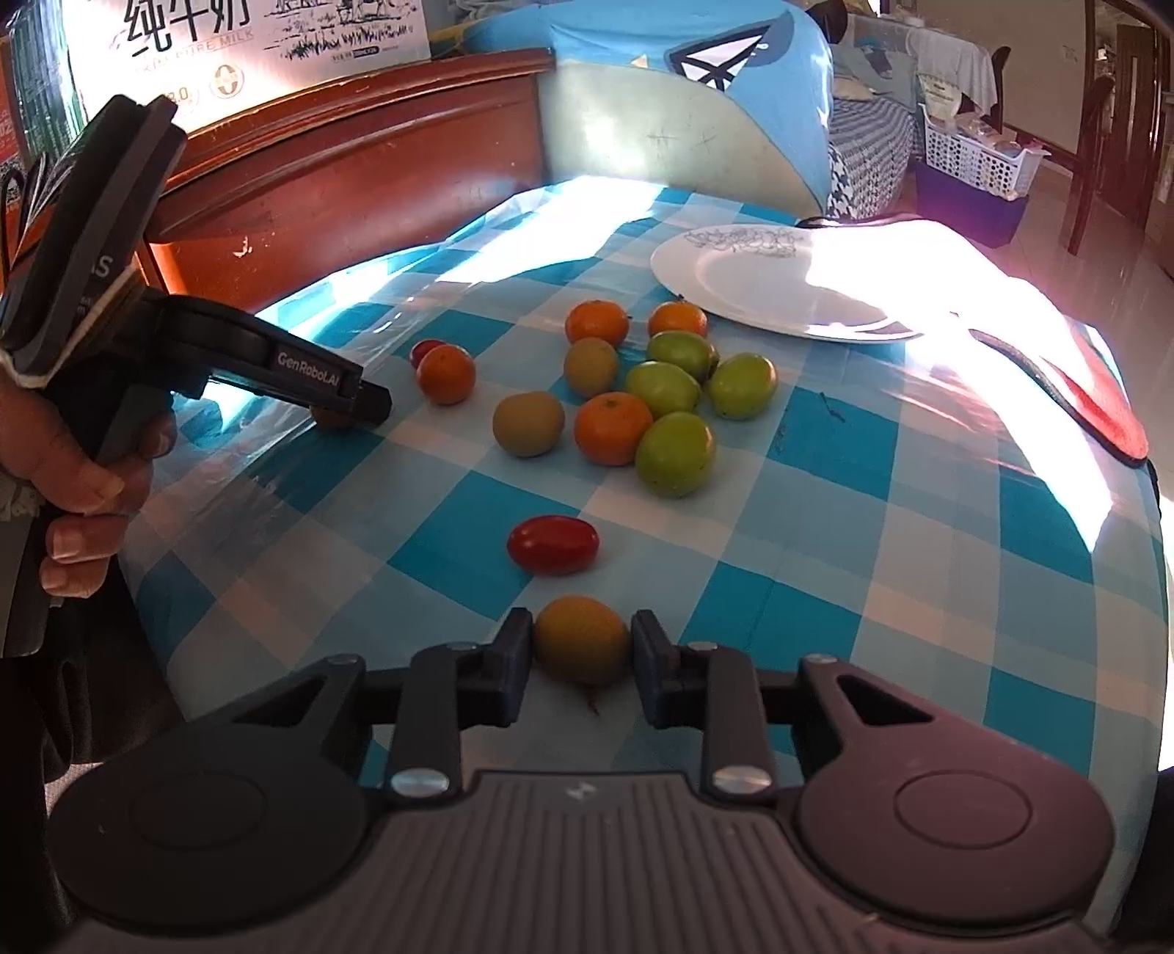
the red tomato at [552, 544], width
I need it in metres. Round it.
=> 0.02 metres
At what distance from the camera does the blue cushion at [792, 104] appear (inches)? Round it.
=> 15 inches
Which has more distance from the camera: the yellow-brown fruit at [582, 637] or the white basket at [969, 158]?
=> The white basket
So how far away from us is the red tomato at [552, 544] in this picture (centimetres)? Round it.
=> 18 centimetres
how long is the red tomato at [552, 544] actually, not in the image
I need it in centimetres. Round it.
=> 3 centimetres
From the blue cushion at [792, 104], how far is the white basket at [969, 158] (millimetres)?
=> 1421 millimetres
